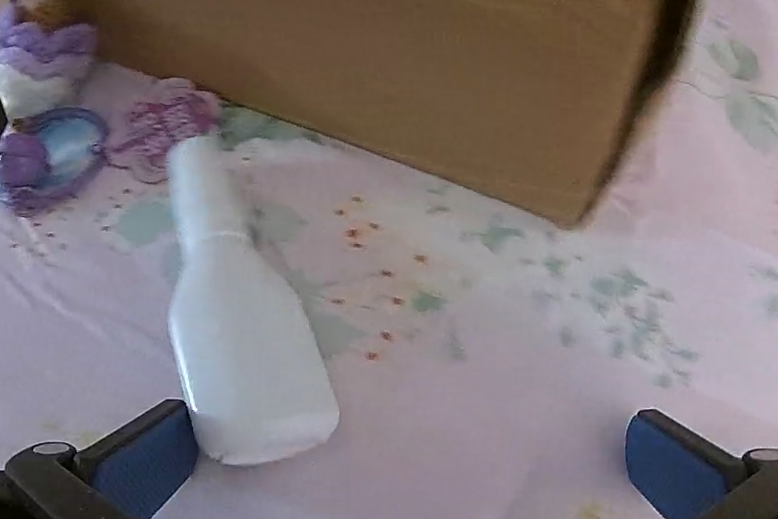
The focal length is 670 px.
Where would the white bottle near <242, 325> land, top or bottom, once the image is given a quarter-turn clockwise? Top
If a hand at the photo's centre retreats from the white bottle near <242, 325>, does it go right or left? Right
